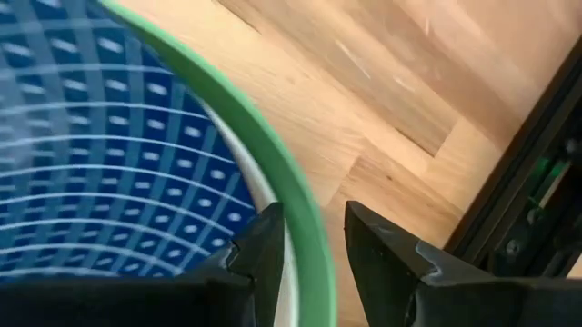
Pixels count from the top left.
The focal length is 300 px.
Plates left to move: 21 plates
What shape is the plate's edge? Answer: curved, like a circle
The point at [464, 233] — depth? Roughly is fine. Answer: about 7in
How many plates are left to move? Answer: There are 21 plates left to move.
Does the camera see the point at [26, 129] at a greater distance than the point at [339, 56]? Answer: nope
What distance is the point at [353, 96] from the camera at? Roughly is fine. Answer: about 6in
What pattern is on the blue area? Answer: white curved lines and dashes
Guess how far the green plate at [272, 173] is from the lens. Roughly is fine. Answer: about 5in
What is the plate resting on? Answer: a wooden surface
